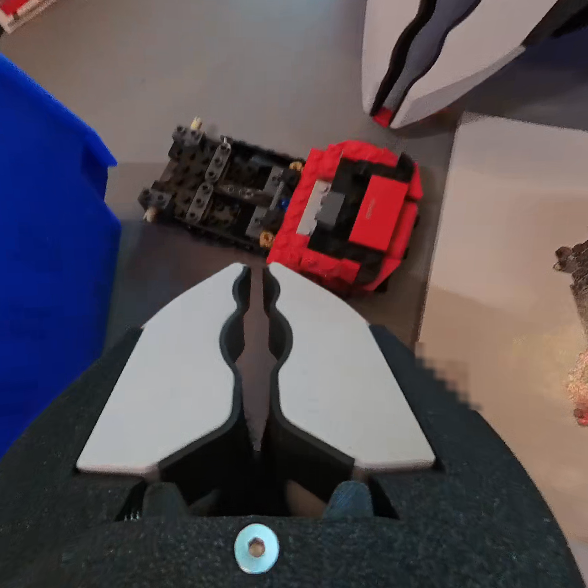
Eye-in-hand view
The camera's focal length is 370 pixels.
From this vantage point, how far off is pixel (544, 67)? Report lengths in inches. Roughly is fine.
8 inches
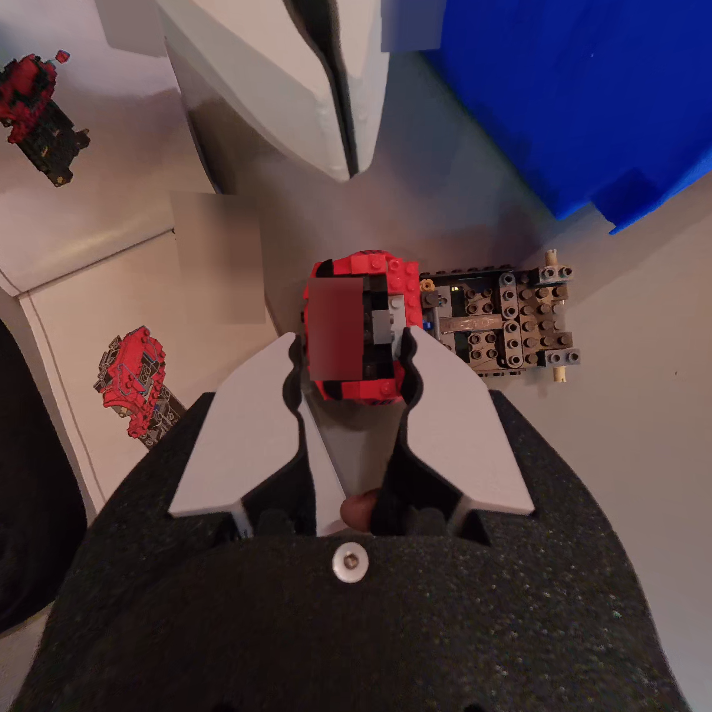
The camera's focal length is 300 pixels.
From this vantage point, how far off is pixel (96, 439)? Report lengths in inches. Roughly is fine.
6 inches
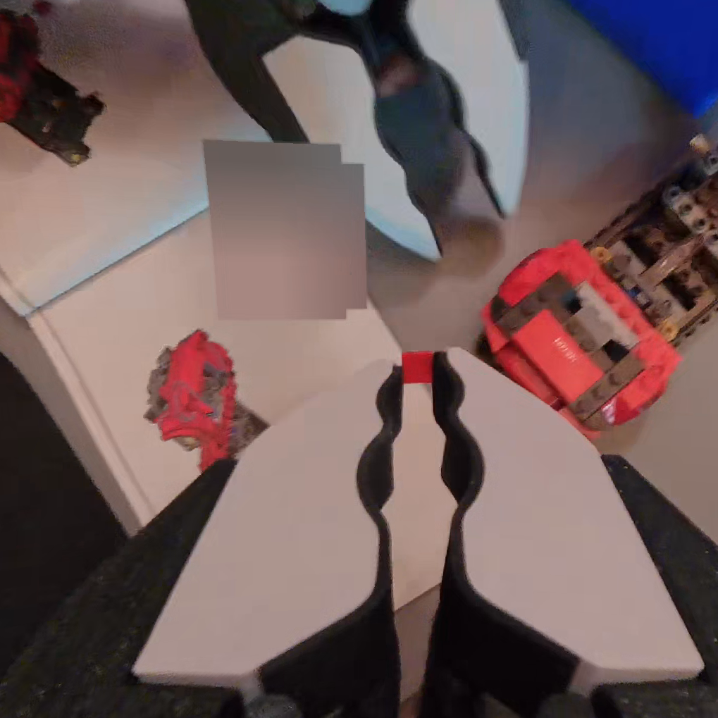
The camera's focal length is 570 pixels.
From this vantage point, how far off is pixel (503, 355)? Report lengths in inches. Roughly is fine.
8 inches
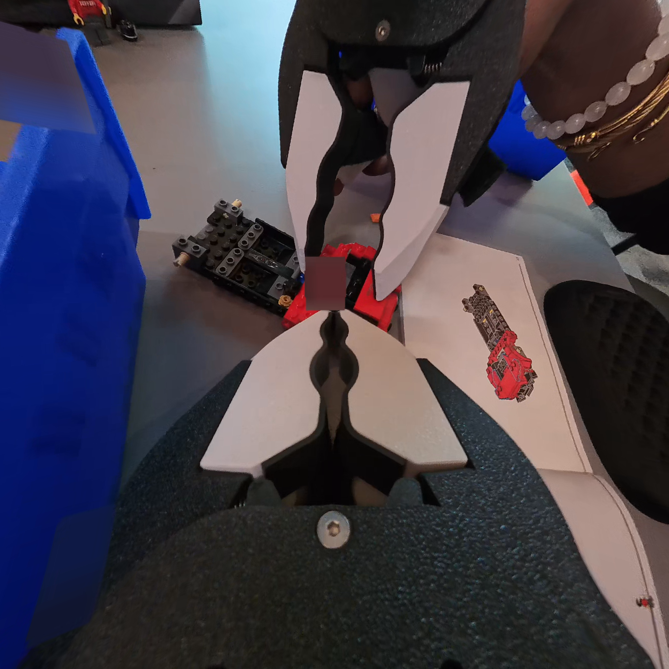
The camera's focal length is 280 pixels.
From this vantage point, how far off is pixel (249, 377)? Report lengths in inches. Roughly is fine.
3 inches
